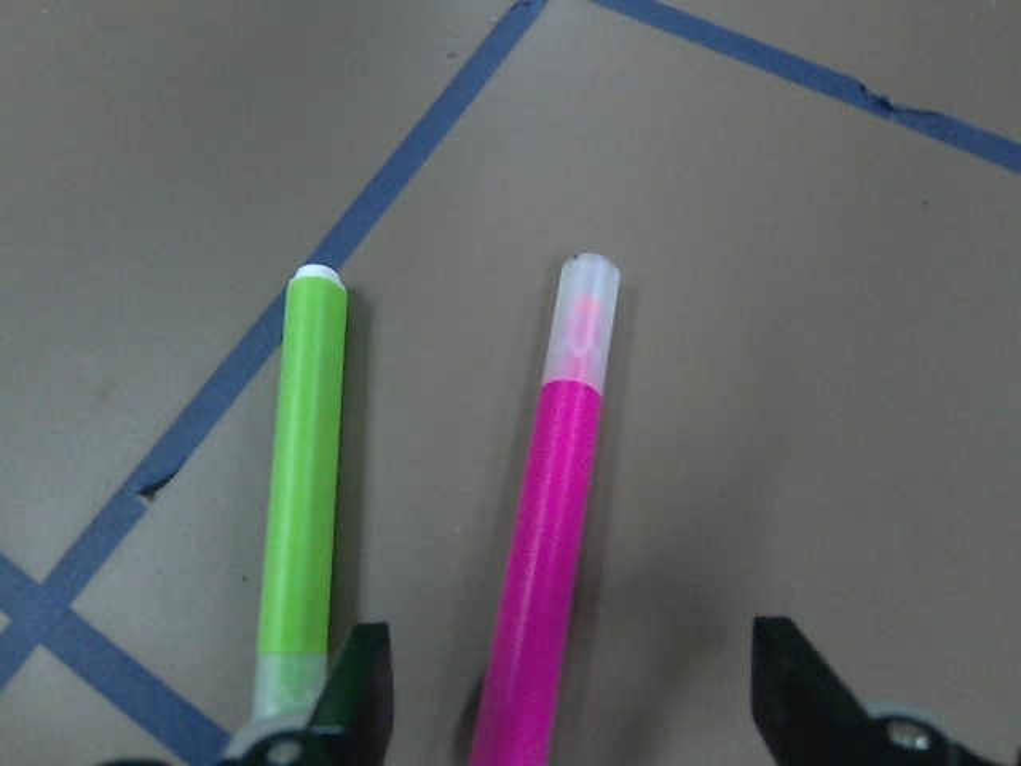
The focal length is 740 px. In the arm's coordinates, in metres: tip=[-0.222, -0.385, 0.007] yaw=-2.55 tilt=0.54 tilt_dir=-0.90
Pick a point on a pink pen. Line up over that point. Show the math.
Pink pen: at (544, 573)
Going straight down, the gripper lands at: (568, 652)
Offset right in the image ~ -0.005 m
Offset up in the image ~ 0.016 m
Image right, in the arm's axes = (cos(yaw), sin(yaw)) = (cos(-2.55), sin(-2.55)) = (-0.830, -0.558)
Image up, in the arm's axes = (-sin(yaw), cos(yaw)) = (0.558, -0.830)
Move = offset right * image right + offset up * image up = -0.005 * (-0.830, -0.558) + 0.016 * (0.558, -0.830) = (0.013, -0.010) m
Target = tip + move = (-0.222, -0.385) + (0.013, -0.010) = (-0.209, -0.395) m
Distance to move = sqrt(0.013**2 + (-0.010)**2) = 0.016 m
Already lined up (within 0.02 m)? 0.016 < 0.02, so yes
